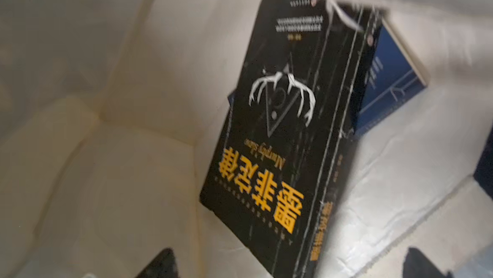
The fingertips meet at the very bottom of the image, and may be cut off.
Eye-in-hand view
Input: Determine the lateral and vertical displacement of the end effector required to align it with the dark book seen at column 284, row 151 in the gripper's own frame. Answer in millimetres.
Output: right: 1 millimetre; down: 45 millimetres
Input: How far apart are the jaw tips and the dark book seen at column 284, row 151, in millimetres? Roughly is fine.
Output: about 131 millimetres
